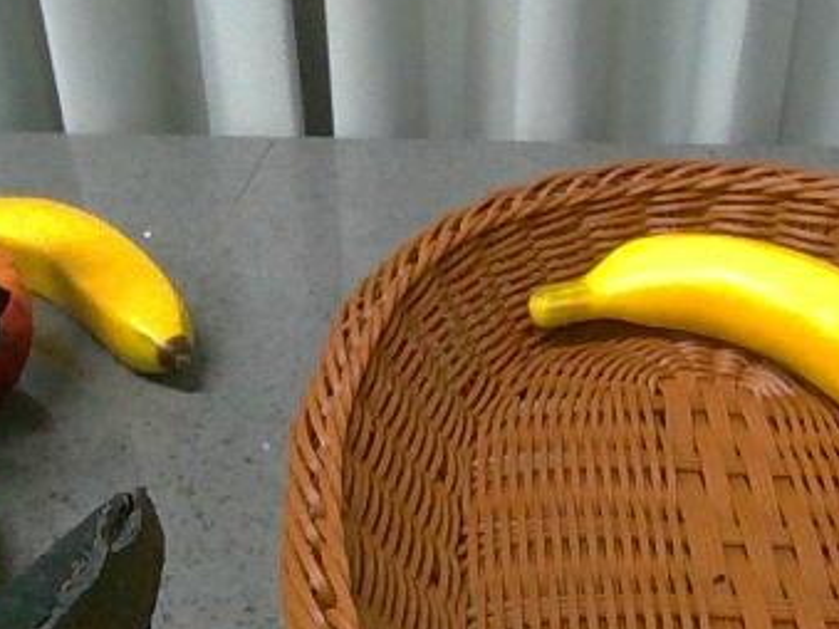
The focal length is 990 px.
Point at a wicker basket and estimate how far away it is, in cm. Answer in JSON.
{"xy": [627, 610], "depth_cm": 27.9}
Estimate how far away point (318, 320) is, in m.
0.435
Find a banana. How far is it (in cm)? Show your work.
Pixel: (77, 258)
Edge pixels: (47, 299), (104, 220)
Apparent span = √((104 − 47)² + (299 − 220)²) = 97 px
Actual span ≈ 4.2 cm
Distance from the camera = focal length × actual span / apparent span = 990 × 4.2 / 97 = 42.9 cm
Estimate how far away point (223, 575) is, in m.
0.303
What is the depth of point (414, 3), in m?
0.609
